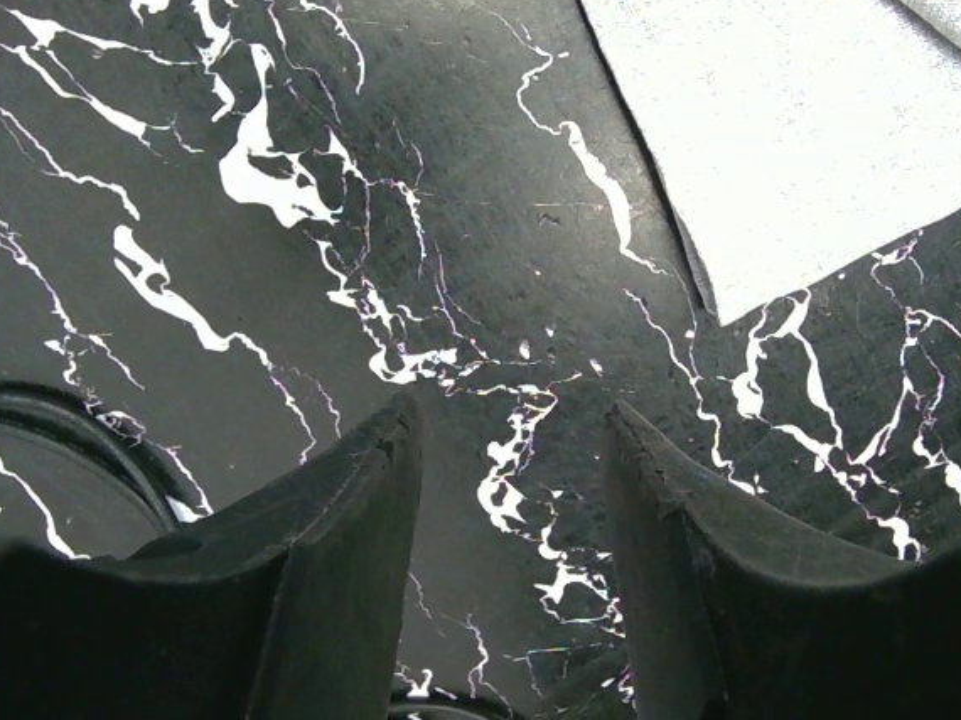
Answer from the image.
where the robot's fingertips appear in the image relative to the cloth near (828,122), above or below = below
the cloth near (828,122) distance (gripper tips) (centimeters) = 17.1
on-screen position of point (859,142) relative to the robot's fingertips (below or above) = above
